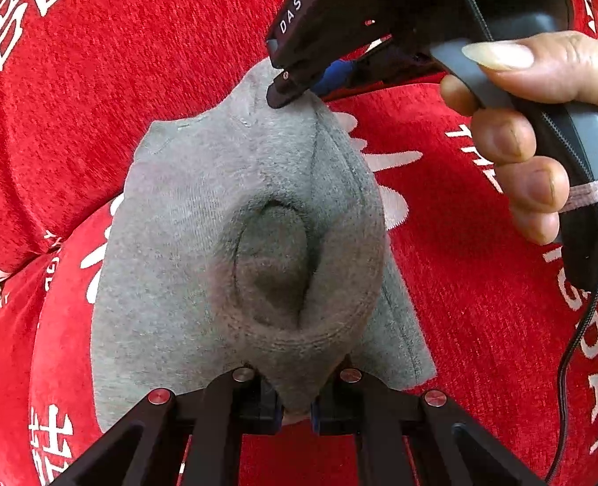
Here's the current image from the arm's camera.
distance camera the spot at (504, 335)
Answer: 4.7 in
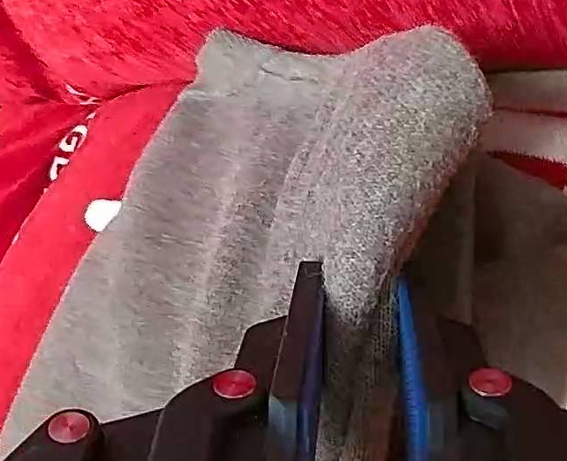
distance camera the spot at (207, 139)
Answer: 9.4 in
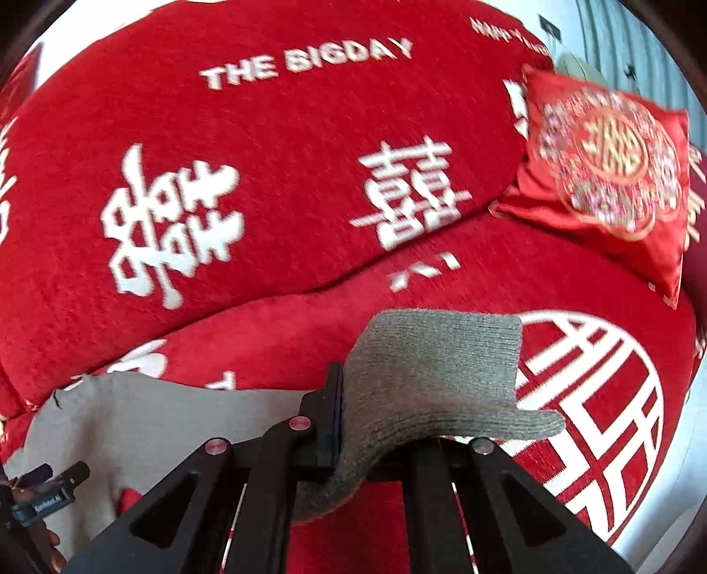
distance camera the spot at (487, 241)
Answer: 14.7 in
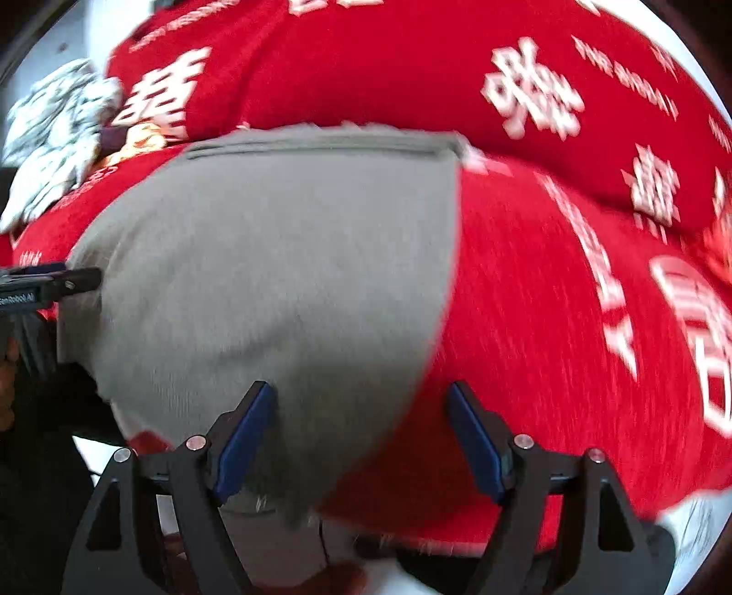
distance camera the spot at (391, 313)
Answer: 5.6 in
